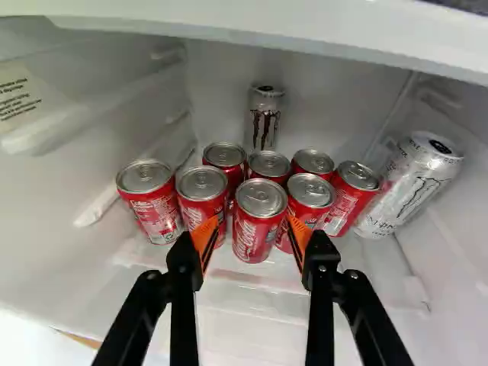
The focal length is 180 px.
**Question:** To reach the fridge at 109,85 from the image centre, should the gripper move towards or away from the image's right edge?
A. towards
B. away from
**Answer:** B

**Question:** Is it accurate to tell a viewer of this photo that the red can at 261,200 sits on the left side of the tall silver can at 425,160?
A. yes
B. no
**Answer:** A

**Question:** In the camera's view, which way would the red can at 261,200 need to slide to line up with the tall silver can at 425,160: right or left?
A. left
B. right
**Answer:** B

